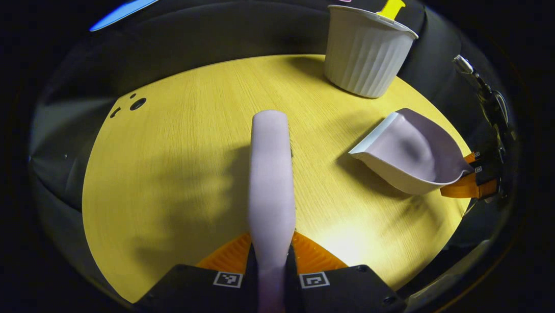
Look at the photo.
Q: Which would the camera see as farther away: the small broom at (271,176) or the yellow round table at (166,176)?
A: The yellow round table
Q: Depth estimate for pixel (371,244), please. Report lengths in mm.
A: 150 mm
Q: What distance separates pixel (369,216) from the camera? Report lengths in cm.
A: 17.1 cm
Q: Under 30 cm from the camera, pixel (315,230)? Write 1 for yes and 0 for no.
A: 1
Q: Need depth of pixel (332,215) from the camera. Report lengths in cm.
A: 17.3 cm
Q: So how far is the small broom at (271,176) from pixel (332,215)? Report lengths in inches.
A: 4.3 in
